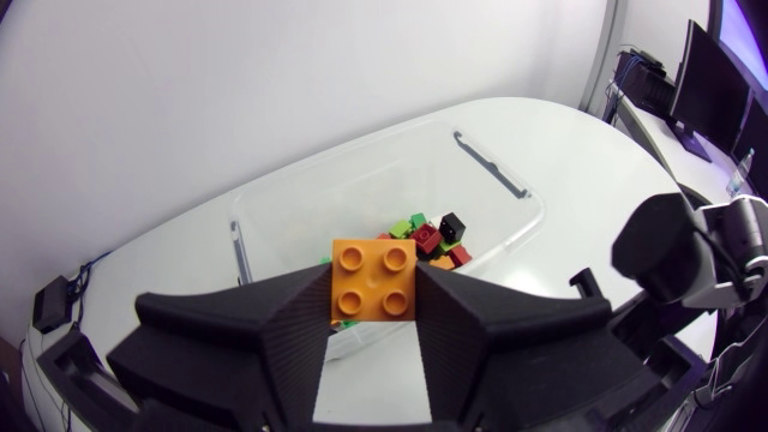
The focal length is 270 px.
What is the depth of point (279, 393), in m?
0.045
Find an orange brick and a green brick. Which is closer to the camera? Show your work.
Orange brick: pixel (375, 263), depth ≈ 10.0 cm
Green brick: pixel (401, 229), depth ≈ 39.4 cm
Compare the depths: 10.0 < 39.4
Closer to the camera: orange brick
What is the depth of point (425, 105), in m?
0.658
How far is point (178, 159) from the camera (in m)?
0.429
